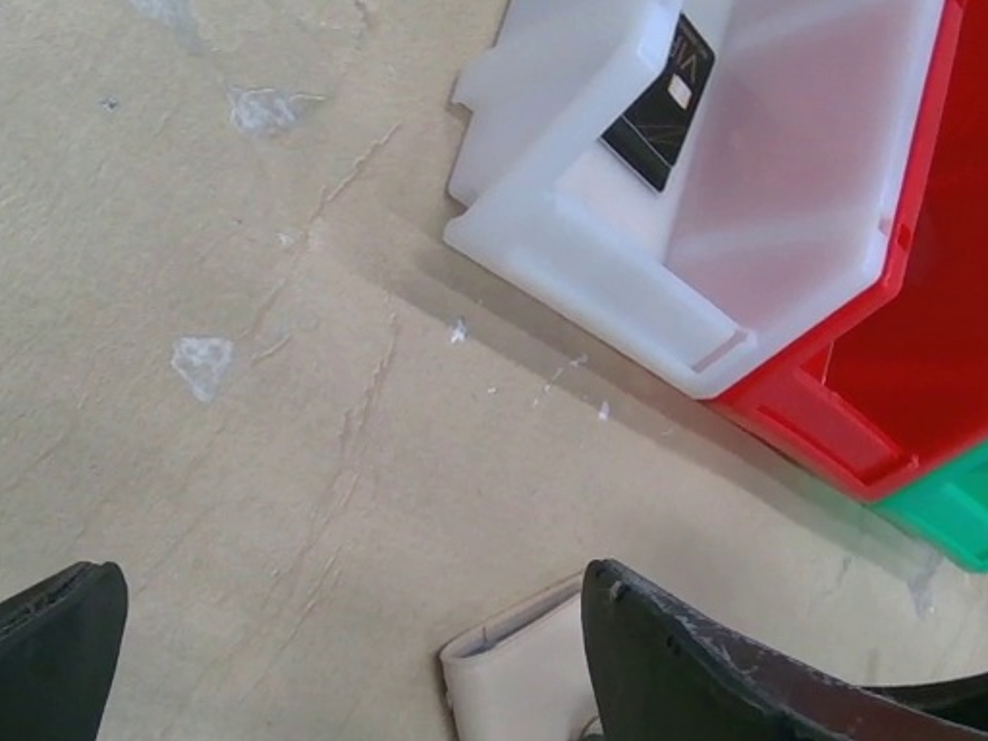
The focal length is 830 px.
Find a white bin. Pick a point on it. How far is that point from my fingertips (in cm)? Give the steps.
Where the fingertips would meet: pixel (349, 581), depth ≈ 14.8 cm
White bin: pixel (707, 267), depth ≈ 29.2 cm
Forward = object depth − fingertip depth = 29.2 − 14.8 = 14.4 cm
Right of the fingertips ≈ 11.9 cm
Down from the fingertips ≈ -8.6 cm
Total distance = √(forward² + right² + down²) = √(14.4² + 11.9² + (-8.6)²) = 20.6 cm
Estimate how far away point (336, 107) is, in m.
0.233
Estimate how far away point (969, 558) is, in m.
0.395
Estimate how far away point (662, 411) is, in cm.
31.8
